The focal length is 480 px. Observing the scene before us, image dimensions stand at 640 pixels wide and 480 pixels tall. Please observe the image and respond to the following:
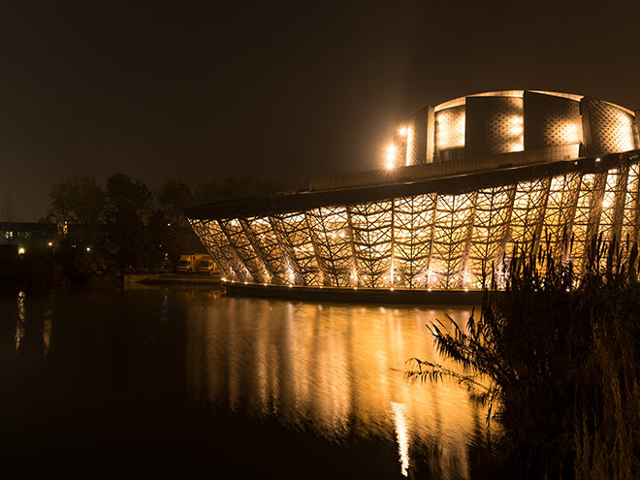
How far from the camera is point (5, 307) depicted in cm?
2575

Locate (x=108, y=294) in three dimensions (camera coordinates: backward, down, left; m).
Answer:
(-35.65, 4.14, 16.14)

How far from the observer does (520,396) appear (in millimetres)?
7002

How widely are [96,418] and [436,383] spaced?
304 inches

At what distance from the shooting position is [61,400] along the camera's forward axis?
9975 millimetres

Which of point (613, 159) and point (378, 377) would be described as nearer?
point (378, 377)

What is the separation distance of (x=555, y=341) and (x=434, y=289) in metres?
25.3

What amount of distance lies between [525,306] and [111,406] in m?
8.04

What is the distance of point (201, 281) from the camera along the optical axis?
150 ft

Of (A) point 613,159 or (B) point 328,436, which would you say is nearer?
(B) point 328,436

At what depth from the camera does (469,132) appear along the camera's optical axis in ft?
138

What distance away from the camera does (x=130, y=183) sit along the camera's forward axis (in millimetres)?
68597

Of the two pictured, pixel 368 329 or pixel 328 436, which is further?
pixel 368 329

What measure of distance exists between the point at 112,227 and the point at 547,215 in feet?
172

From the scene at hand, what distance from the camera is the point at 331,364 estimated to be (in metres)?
13.7

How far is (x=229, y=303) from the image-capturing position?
101 feet

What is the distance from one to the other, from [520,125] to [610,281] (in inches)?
1480

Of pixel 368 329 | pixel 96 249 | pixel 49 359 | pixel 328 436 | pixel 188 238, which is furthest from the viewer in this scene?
pixel 188 238

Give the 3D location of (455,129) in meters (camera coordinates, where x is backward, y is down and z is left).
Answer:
(-44.11, -9.97, -12.11)

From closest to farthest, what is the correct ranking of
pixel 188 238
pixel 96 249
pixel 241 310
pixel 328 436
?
pixel 328 436
pixel 241 310
pixel 96 249
pixel 188 238

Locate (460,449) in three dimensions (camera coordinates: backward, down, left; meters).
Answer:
(-8.01, 3.40, -2.26)

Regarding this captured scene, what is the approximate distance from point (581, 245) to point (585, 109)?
12.7m

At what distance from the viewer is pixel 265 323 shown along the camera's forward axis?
21.8 meters
